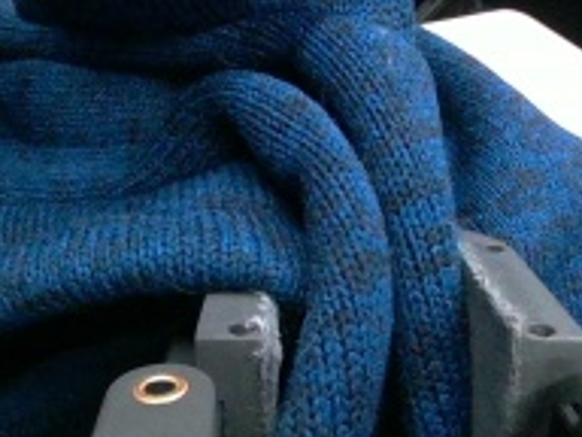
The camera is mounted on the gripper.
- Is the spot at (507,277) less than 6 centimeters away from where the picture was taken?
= No
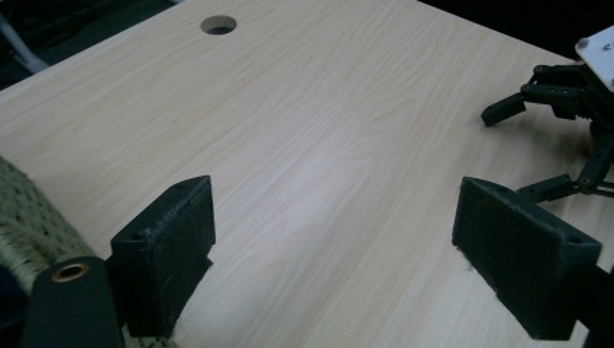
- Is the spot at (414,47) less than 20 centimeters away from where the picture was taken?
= No
